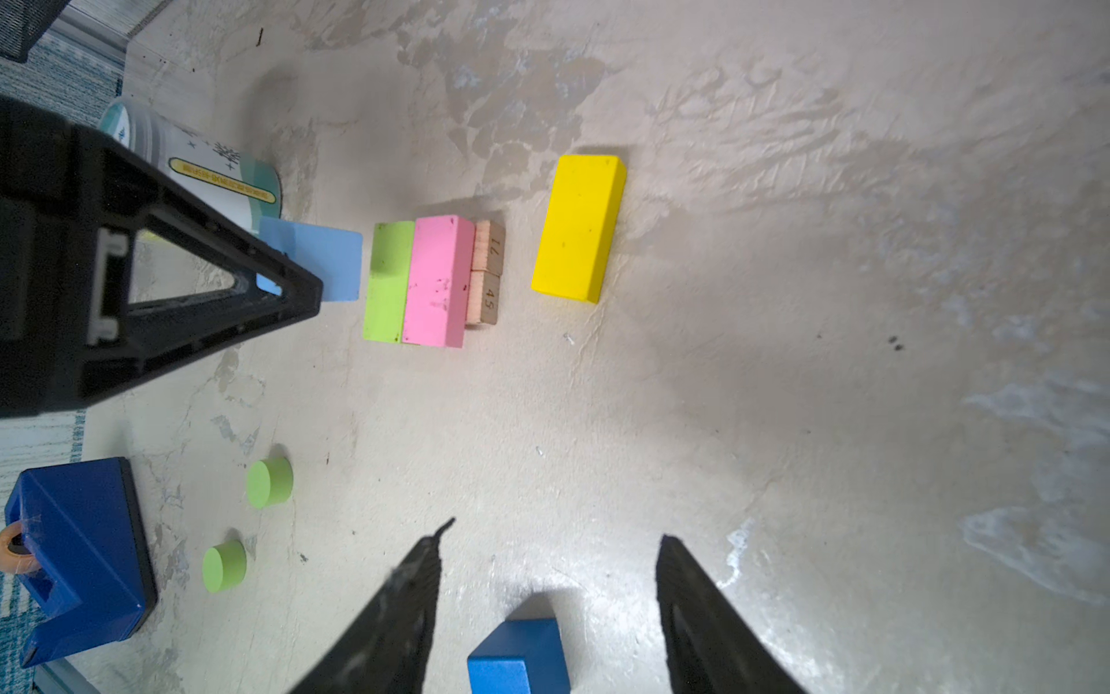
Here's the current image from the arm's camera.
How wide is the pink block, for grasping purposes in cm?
3.1 cm
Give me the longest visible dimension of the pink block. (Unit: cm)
6.0 cm
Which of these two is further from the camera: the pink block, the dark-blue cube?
The pink block
